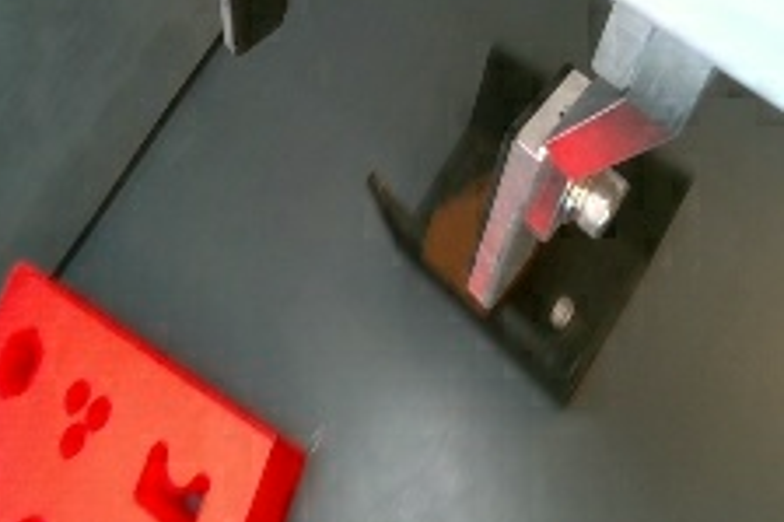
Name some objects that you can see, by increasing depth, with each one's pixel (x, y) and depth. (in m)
1. black metal bracket: [558, 313]; 0.296 m
2. silver bolt: [561, 313]; 0.296 m

